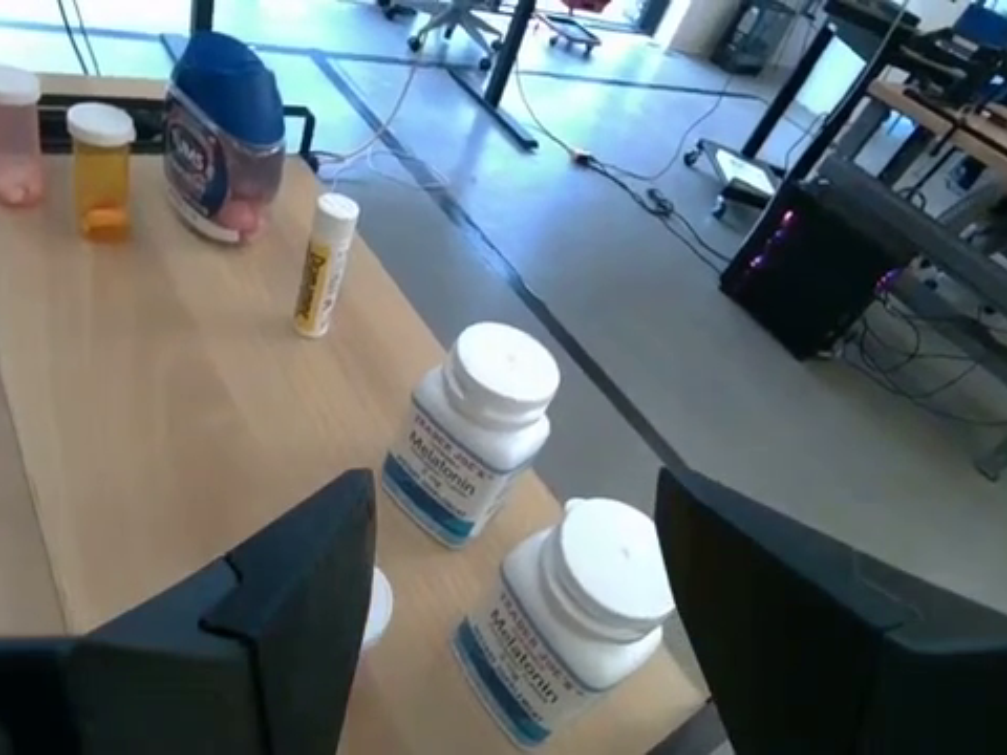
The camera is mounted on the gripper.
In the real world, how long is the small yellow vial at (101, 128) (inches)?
2.5 in
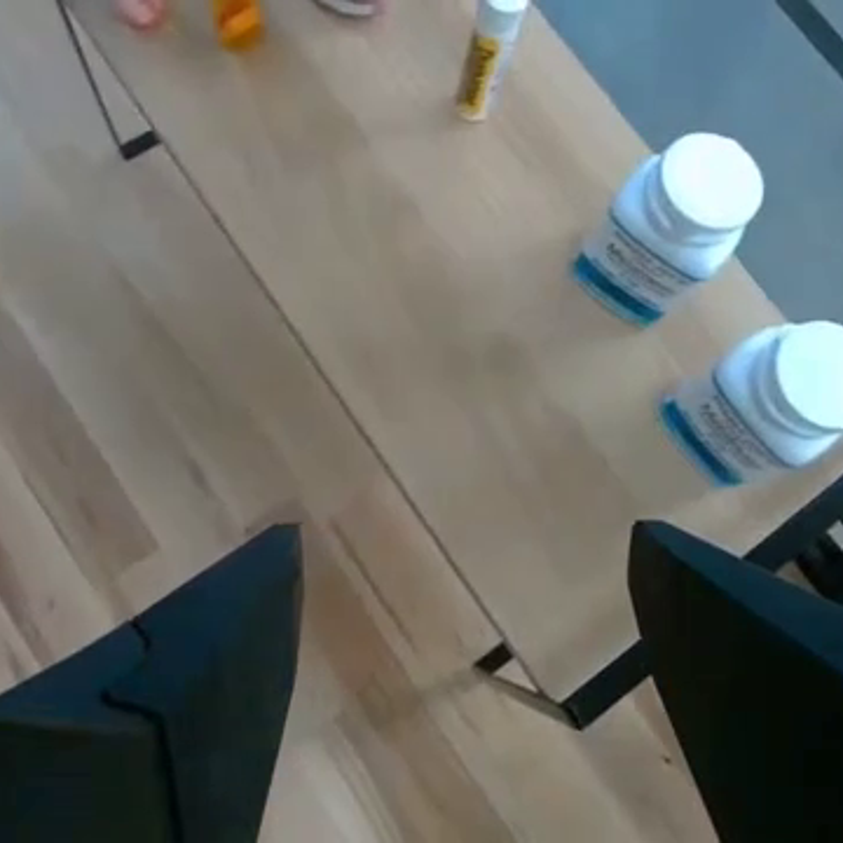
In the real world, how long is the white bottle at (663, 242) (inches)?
3.3 in
